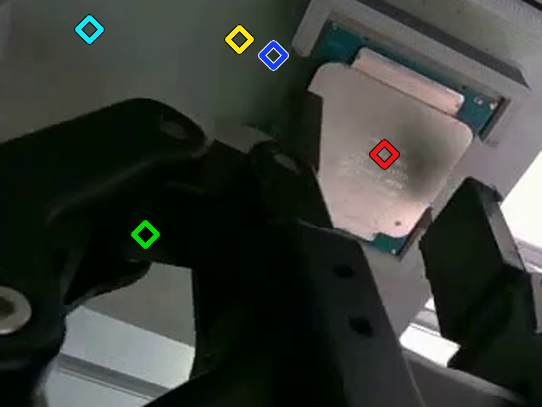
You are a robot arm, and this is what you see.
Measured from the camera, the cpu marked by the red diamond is 0.160m away.
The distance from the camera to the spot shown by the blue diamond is 0.165m.
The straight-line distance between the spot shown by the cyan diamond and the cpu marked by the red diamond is 0.082m.
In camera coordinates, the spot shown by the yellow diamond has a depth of 0.164m.
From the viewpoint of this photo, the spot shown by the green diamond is 0.105m away.
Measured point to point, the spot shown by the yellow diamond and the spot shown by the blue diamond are 0.009m apart.
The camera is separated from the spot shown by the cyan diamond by 0.168m.
